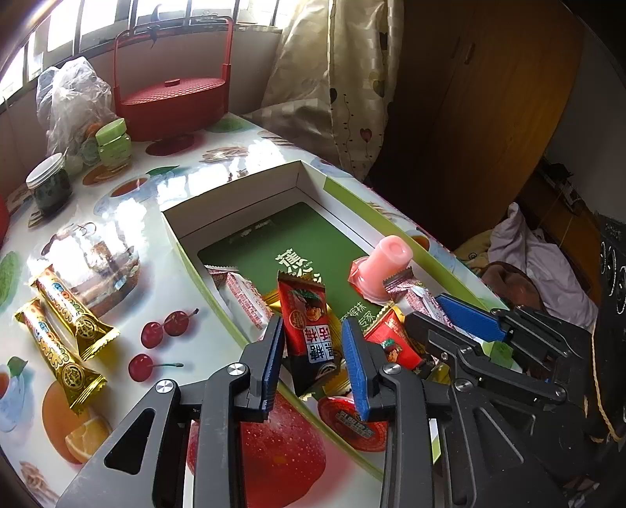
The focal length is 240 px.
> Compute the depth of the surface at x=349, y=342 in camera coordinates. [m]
Approximately 0.099 m.
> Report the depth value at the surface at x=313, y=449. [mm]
Approximately 112 mm.
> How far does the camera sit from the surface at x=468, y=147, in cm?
Approximately 63.4 cm.
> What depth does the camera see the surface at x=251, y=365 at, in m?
Approximately 0.079 m.
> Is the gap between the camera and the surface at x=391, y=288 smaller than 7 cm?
Nope.
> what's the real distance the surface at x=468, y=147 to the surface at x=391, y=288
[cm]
Approximately 80.5 cm.
